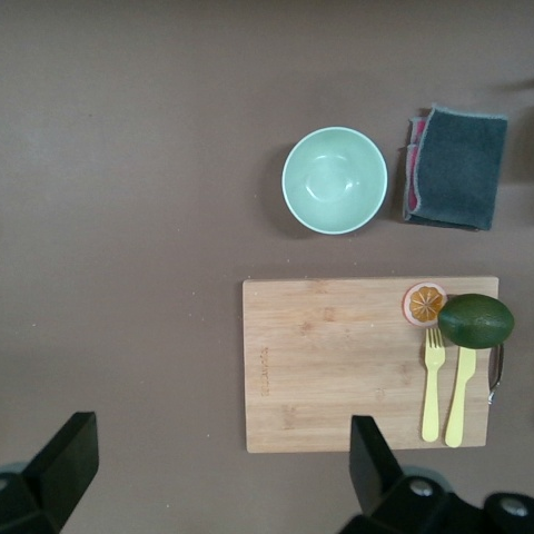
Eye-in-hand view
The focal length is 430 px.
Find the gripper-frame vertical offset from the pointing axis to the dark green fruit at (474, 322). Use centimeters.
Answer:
4.0 cm down
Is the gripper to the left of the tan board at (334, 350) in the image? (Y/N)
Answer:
Y
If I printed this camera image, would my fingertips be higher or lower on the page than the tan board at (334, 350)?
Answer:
Lower
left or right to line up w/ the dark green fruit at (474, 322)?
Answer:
Right
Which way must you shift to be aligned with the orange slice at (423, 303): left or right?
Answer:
Right
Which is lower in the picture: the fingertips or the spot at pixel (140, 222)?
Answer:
The fingertips
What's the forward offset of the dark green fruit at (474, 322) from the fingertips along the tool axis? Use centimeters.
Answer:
Roughly 32.8 cm
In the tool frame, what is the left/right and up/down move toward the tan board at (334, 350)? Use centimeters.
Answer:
11.5 cm right, 9.2 cm down
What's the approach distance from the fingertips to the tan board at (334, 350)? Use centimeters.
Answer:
Roughly 38.6 cm
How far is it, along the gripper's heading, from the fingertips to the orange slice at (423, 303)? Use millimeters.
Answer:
Roughly 378 mm
